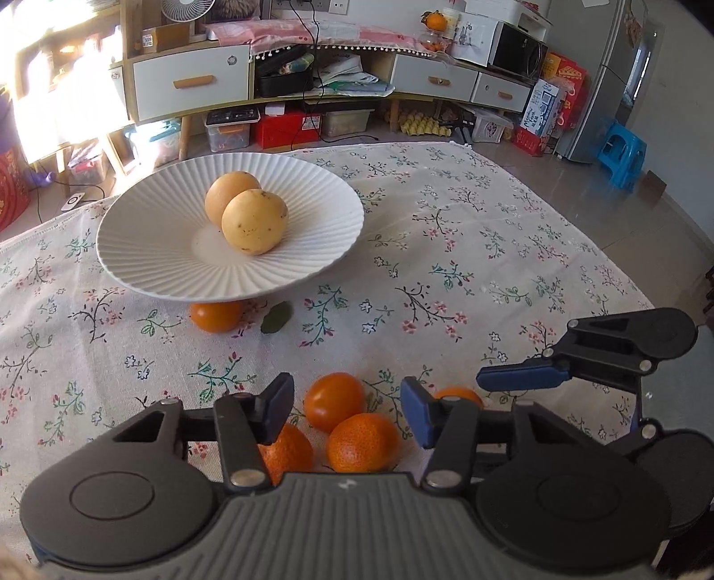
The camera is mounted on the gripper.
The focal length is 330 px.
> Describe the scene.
A white ribbed plate holding two round, tan fruits sits on a table with a floral cloth, with several orange fruits and a green leaf nearby. Dark gripper jaws reach in from the bottom and right. Behind the table are white drawers, a fan, a fridge and a blue stool.
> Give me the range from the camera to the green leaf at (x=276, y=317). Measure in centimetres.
~22.9 centimeters
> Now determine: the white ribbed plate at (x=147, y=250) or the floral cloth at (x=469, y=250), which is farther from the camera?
the floral cloth
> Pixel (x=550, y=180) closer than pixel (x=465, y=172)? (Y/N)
N
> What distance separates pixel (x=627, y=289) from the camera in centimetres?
~31.5 centimeters
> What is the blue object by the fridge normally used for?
Sitting on
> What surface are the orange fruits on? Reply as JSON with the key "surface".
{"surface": "table with a floral tablecloth"}
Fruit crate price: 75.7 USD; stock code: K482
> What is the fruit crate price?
The fruit crate price is 75.7 USD.
